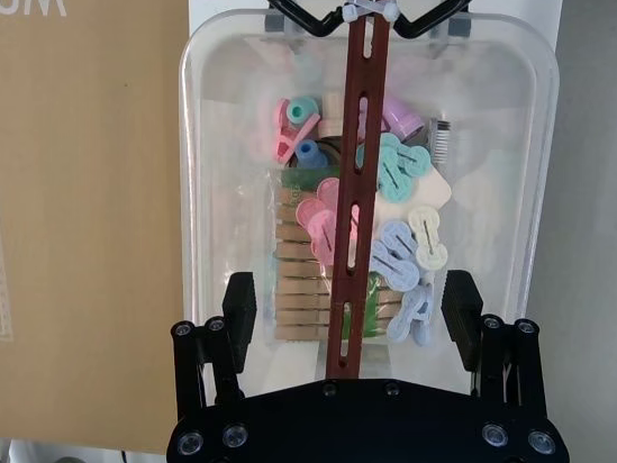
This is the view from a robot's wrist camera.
Q1. Compare the basket at <192, 194> with the handle at <357, 138>: which one is closer to the camera?
A) the handle
B) the basket
A1. A

Q2. Give me the range from the camera to the spot at <362, 214>.
A) 1058 millimeters
B) 490 millimeters
C) 2283 millimeters
D) 227 millimeters
A2. D

Q3. how far away is the basket at <192, 194> from the spot at <190, 397>
A) 147 millimeters
B) 209 millimeters
A3. A

Q4. So how far away from us is the spot at <193, 303> in this picture?
A) 265 millimeters
B) 147 millimeters
C) 476 millimeters
D) 82 millimeters
A4. A

Q5. Depth check: which is nearer the camera, the spot at <600, 457> or the spot at <190, 397>?
A) the spot at <190, 397>
B) the spot at <600, 457>
A5. A

Q6. How far does the camera sit from the spot at <14, 395>?
A) 528 millimeters
B) 347 millimeters
C) 802 millimeters
A6. A

